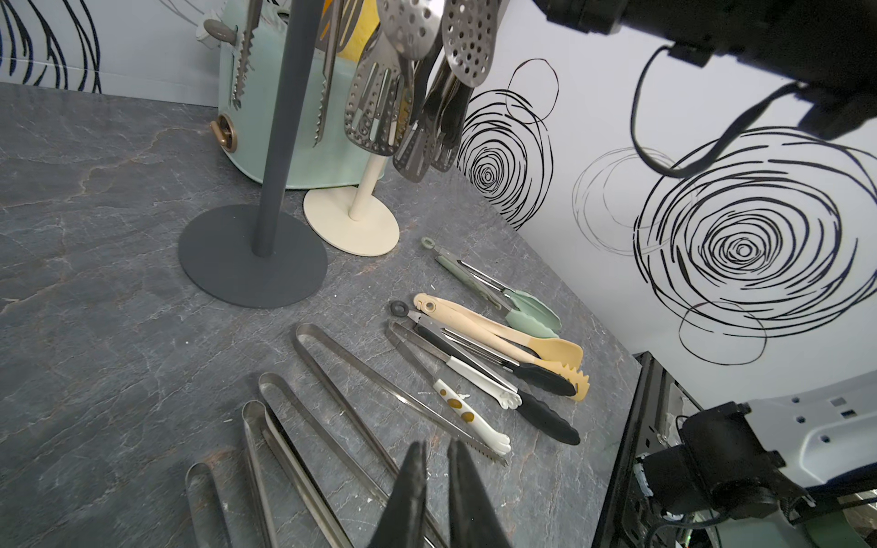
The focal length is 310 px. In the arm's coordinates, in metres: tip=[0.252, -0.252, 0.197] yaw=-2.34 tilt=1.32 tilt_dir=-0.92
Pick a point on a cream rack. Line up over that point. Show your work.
Cream rack: at (352, 228)
Where the gripper would land: (300, 544)
Offset right in the picture ~ -0.029 m (measured in the arm's xy plane; from this camera angle, the point appears right of the landing spot)
Offset up in the picture ~ 0.322 m
Picture right, in the arm's axes = (cos(yaw), sin(yaw)) = (cos(-2.34), sin(-2.34)) = (-0.696, -0.718)
Picture up, in the arm's axes = (-sin(yaw), cos(yaw)) = (0.718, -0.696)
Move = offset right * picture right + offset up * picture up = -0.029 * (-0.696, -0.718) + 0.322 * (0.718, -0.696) = (0.251, -0.203) m
Goal = tip + move = (0.252, -0.252) + (0.251, -0.203) = (0.503, -0.455) m
Length of the move = sqrt(0.251**2 + (-0.203)**2) = 0.323 m
Lined up before moving (within 0.02 m)? 0.323 >= 0.02, so no
